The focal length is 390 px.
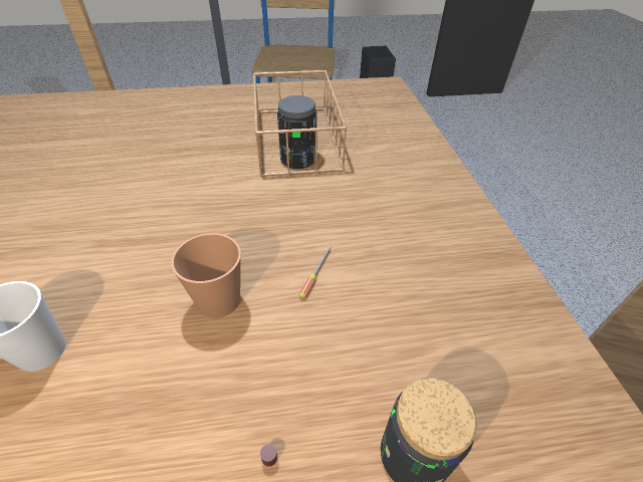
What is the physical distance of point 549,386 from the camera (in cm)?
48.8

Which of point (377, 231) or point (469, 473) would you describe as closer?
point (469, 473)

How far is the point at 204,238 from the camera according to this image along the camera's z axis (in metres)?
0.537

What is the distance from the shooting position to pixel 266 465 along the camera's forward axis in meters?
0.417

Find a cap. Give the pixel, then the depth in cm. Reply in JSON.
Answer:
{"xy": [268, 455], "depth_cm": 41.1}

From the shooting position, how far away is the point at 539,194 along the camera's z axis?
2.108m

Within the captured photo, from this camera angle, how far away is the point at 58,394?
1.548ft

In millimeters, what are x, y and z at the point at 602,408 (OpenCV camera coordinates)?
(338, 201, 470)

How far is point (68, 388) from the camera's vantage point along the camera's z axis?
47.7 cm

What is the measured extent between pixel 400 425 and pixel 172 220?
52.5 centimetres

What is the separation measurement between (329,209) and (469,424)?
1.496 feet

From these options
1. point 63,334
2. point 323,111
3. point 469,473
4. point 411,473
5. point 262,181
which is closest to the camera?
point 411,473

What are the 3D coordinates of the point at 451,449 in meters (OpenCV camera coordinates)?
(0.109, 0.174, 0.326)

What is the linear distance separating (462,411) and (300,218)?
0.437m

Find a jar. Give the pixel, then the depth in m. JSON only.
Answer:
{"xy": [298, 142], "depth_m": 0.763}

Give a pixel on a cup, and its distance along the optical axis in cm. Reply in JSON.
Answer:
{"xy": [33, 333], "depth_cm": 45.1}

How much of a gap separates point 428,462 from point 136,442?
31.6 cm

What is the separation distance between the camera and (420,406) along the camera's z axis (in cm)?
35.1

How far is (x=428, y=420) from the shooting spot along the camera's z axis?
34.3 cm

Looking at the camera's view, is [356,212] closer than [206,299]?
No
